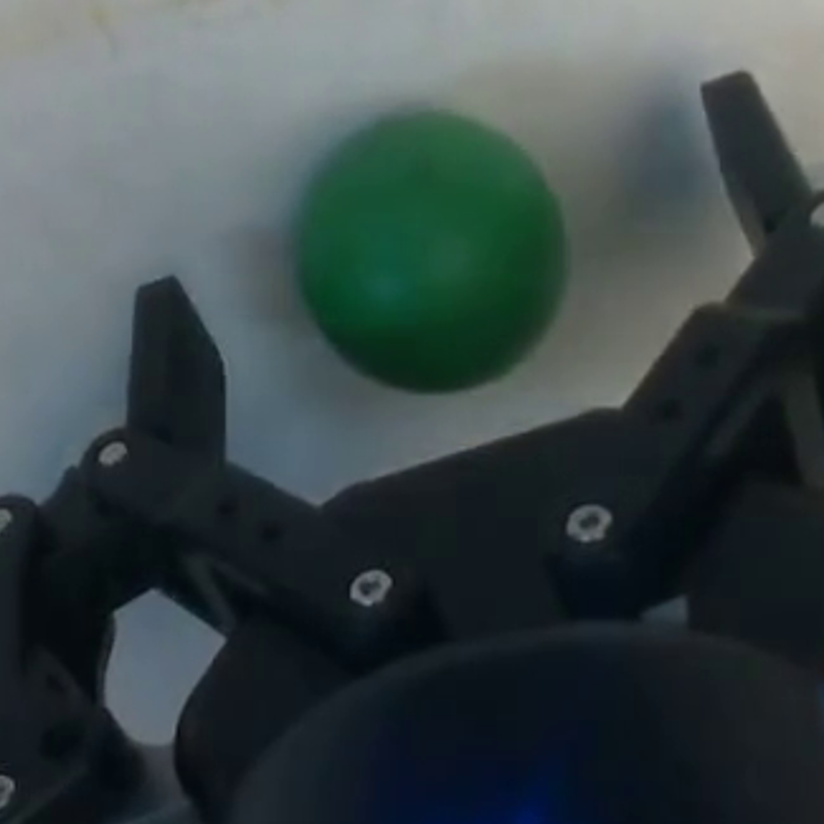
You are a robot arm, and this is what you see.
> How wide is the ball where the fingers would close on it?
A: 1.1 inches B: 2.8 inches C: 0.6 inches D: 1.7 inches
D
